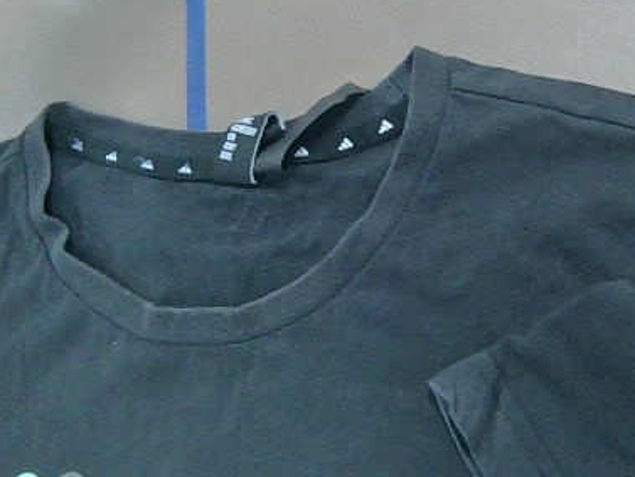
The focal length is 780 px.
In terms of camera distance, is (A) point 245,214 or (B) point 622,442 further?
(A) point 245,214

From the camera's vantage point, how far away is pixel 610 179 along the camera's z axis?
294mm

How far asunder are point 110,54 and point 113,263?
0.359 ft

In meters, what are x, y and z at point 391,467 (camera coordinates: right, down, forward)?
(0.029, 0.088, 0.297)

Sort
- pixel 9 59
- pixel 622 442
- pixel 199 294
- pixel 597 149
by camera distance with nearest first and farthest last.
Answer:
pixel 622 442 < pixel 597 149 < pixel 199 294 < pixel 9 59

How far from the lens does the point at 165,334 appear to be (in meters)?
0.343

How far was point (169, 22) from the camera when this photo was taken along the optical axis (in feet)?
1.289

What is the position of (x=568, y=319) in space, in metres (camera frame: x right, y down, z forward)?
(0.088, 0.028, 0.265)

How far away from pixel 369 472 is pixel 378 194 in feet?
0.368

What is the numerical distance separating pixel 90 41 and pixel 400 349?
22.9cm

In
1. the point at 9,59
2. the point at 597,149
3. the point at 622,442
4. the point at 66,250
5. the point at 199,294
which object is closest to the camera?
the point at 622,442

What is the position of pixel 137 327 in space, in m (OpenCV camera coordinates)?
(-0.078, 0.039, 0.349)

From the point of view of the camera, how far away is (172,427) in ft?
1.097

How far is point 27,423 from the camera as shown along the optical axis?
14.19 inches

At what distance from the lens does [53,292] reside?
0.371m

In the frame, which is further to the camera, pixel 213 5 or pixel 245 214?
pixel 213 5

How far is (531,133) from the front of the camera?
0.308 meters

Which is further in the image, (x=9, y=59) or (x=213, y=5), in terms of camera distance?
(x=9, y=59)

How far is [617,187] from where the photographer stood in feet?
0.961

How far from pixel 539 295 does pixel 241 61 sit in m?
0.179

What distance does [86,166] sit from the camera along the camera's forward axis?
15.19 inches

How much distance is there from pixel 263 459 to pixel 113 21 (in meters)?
0.232

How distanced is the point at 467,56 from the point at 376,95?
4.3cm
